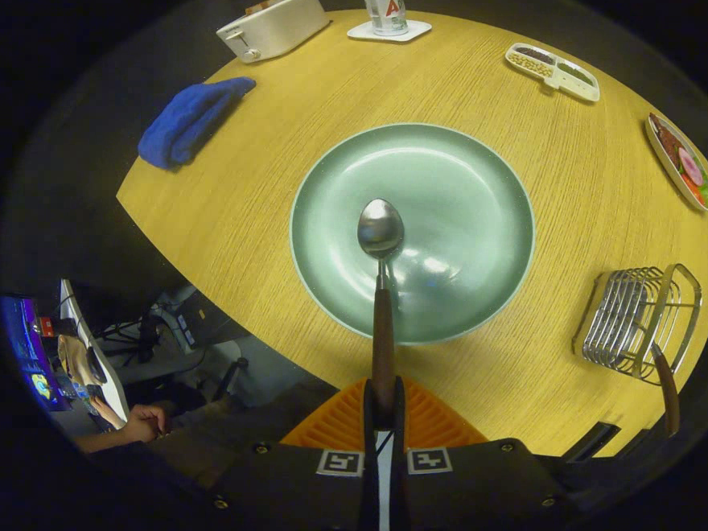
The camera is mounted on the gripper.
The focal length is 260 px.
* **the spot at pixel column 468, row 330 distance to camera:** 17.8 centimetres
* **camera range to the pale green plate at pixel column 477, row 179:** 21.2 centimetres
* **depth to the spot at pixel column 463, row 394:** 19.4 centimetres
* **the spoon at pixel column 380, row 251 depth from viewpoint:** 21.6 centimetres
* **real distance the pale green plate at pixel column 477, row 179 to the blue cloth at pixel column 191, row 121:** 37.7 centimetres
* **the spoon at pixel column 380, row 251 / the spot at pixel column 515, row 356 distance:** 16.1 centimetres
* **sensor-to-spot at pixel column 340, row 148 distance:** 22.5 centimetres
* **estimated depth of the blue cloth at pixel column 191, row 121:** 26.4 centimetres
